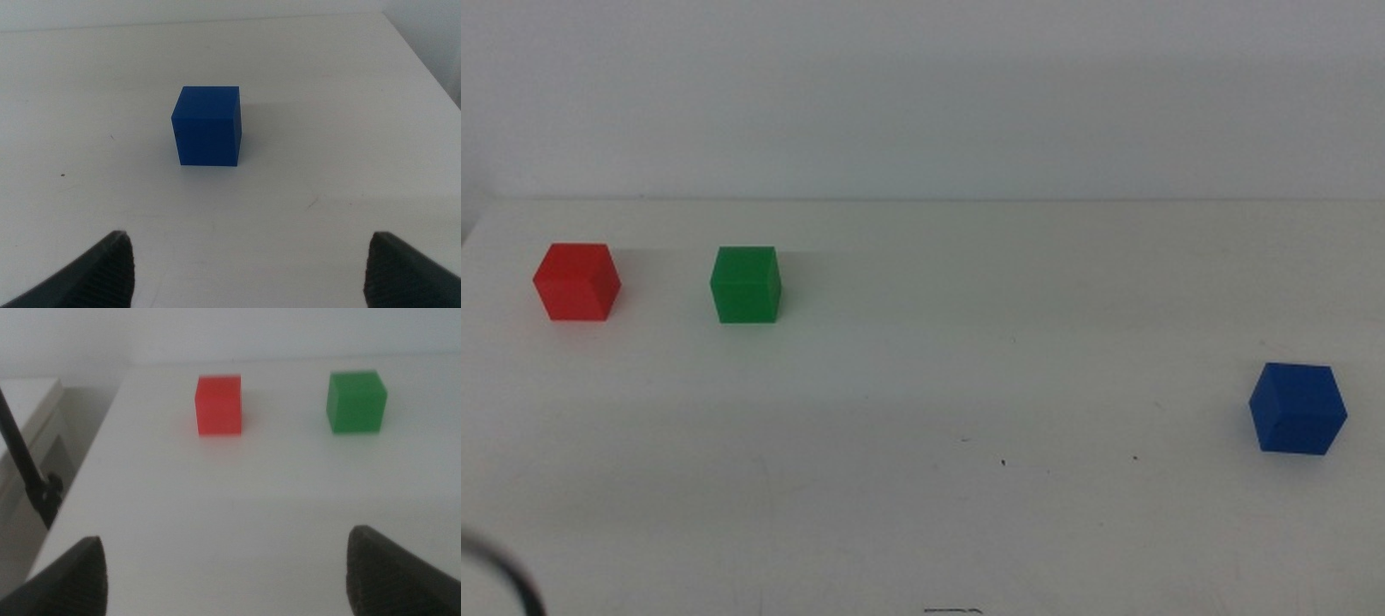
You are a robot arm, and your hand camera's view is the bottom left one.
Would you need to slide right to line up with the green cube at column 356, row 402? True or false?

true

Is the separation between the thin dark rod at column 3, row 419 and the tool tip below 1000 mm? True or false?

true

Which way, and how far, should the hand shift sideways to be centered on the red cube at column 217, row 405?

3 mm to the left

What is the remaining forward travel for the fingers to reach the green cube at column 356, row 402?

310 mm

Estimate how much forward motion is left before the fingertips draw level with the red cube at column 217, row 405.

320 mm

